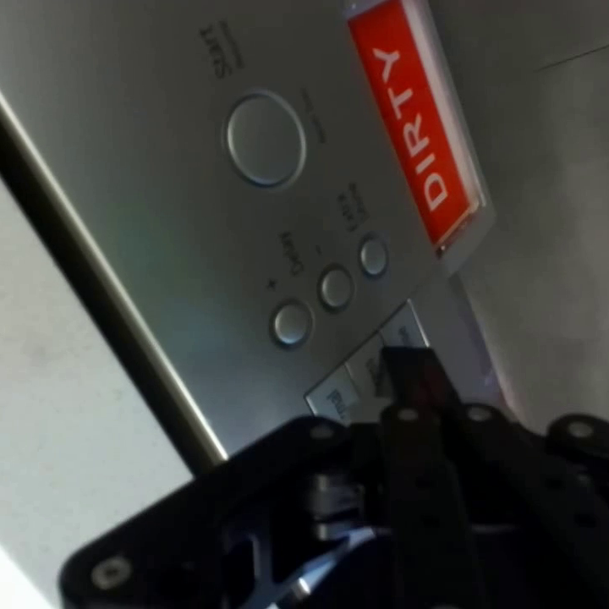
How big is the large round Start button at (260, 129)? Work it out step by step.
True size ≈ 2.1 cm
Edges: (247, 96), (282, 182)
Apparent size = √((282 - 247)² + (182 - 96)²) = 93 px
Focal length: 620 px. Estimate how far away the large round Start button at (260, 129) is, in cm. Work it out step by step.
Distance from the camera = focal length × true size / apparent size = 620 × 2.1 / 93 = 14.0 cm
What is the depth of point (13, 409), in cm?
11.3
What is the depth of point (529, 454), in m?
0.106
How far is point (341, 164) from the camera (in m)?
0.161
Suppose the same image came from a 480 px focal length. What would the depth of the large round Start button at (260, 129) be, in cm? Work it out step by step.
Distance from the camera = focal length × true size / apparent size = 480 × 2.1 / 93 = 10.8 cm
